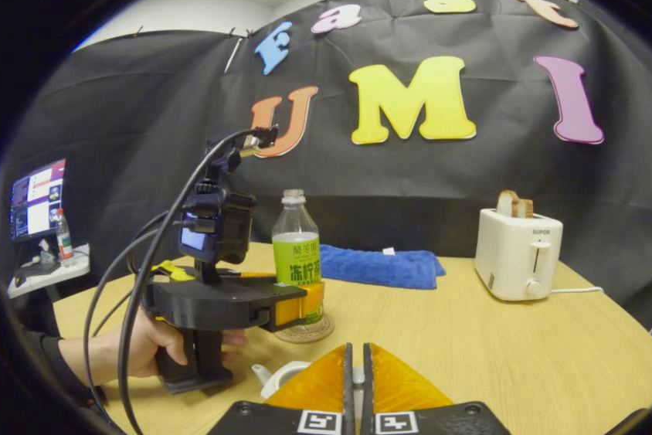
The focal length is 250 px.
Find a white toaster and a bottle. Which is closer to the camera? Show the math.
White toaster: pixel (519, 241), depth ≈ 34.7 cm
Bottle: pixel (296, 232), depth ≈ 24.7 cm
Depths: 24.7 < 34.7
Closer: bottle
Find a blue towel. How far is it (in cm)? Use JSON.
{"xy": [406, 270], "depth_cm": 55.2}
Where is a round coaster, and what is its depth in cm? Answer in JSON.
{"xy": [303, 334], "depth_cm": 30.7}
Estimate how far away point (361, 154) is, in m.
0.691
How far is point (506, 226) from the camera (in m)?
0.368
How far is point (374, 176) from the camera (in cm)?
68.4
